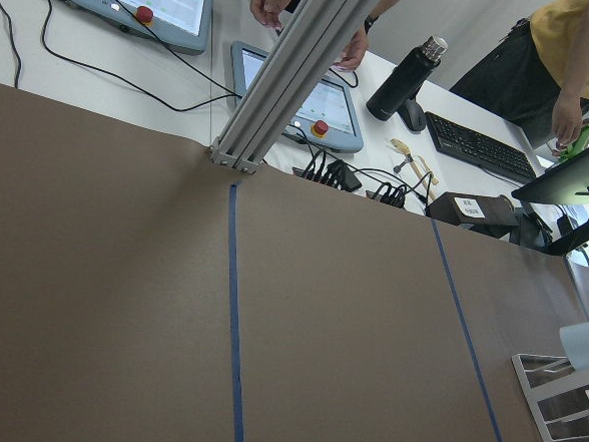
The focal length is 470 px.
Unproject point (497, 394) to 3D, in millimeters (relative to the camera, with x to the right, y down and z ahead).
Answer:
(301, 257, 688)

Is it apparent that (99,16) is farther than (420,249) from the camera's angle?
Yes

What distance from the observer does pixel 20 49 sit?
2.345 feet

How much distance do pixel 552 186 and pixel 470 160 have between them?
314mm

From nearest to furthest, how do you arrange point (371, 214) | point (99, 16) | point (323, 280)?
1. point (323, 280)
2. point (371, 214)
3. point (99, 16)

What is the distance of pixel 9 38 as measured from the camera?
0.715 metres

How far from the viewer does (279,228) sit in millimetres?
643

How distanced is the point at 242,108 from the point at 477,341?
50.5cm

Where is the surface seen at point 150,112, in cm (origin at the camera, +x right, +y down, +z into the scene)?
(-24.1, -18.2, 78.4)

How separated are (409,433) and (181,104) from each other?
637 millimetres

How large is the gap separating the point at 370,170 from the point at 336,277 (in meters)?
0.434

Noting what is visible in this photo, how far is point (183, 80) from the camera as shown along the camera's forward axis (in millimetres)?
871

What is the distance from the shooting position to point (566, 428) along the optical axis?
28.54 inches

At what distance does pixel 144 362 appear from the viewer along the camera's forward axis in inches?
17.78

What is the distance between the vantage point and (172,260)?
52.9cm

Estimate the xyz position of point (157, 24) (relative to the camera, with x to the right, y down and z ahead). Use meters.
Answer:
(-0.255, -0.366, 0.871)

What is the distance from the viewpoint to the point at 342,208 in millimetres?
736

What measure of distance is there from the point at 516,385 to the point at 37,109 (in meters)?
0.774

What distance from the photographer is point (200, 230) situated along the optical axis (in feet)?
1.879

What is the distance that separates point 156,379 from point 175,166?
0.898ft

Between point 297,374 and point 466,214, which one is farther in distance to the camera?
point 466,214

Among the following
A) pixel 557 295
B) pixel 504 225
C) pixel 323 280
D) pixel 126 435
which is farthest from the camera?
pixel 504 225
